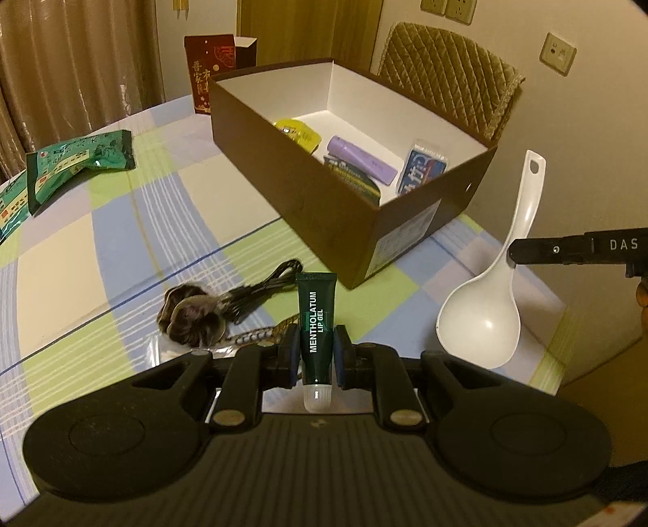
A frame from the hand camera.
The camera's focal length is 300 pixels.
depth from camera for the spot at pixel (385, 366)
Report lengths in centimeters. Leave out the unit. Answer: 8.6
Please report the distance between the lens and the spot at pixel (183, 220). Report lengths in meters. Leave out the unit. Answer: 0.348
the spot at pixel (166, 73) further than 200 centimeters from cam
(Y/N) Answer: N
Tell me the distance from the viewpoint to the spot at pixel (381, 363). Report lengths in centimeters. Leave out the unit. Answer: 8.9
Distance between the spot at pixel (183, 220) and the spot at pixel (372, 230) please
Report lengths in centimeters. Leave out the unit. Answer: 24.0
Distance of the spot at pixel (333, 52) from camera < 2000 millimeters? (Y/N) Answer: Y
